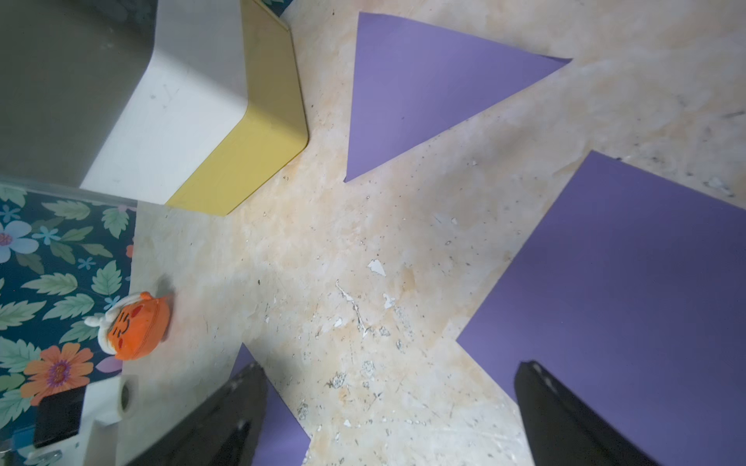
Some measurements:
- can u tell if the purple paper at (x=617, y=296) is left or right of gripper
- right
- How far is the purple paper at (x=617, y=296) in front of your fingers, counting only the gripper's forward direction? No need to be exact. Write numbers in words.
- five centimetres
